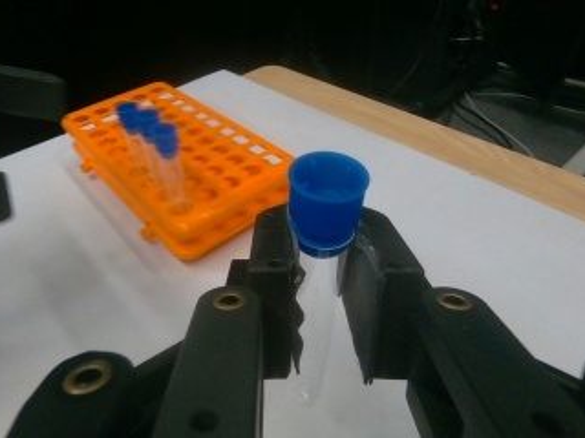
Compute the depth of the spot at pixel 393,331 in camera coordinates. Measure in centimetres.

7.6 centimetres or so.

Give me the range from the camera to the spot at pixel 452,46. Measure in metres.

1.558 metres.

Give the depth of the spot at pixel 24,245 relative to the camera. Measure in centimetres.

33.6 centimetres, roughly.

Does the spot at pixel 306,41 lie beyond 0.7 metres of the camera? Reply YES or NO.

YES.

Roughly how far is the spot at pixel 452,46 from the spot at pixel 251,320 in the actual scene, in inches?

Just about 69.4 inches.

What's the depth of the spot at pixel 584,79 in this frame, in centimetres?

176.9 centimetres, roughly.

